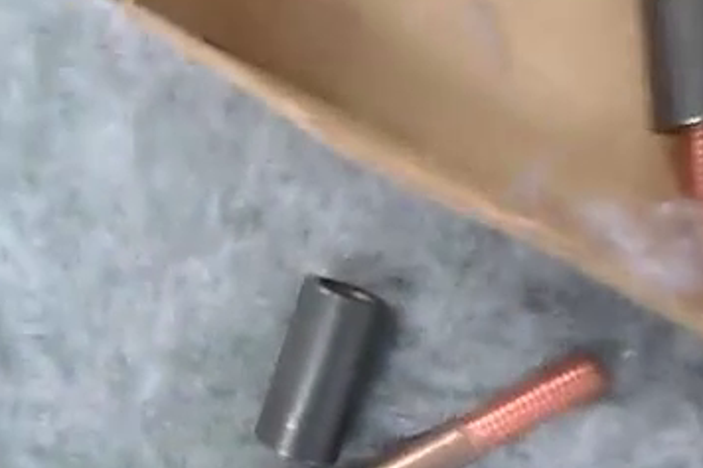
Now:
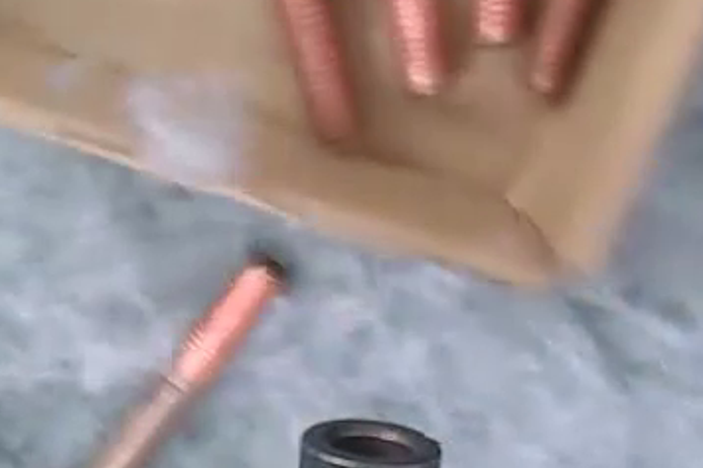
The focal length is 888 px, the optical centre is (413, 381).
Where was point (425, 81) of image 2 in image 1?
out of view
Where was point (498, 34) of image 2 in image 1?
out of view
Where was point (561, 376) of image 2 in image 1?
out of view
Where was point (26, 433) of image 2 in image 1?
out of view
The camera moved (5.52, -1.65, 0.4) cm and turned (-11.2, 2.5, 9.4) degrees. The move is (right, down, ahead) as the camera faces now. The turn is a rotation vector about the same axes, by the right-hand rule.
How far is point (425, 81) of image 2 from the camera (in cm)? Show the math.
Match in image 1: out of view, so can't triangulate
Estimated depth: about 15.4 cm
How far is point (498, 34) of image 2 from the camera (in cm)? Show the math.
Match in image 1: out of view, so can't triangulate
Estimated depth: about 15.1 cm
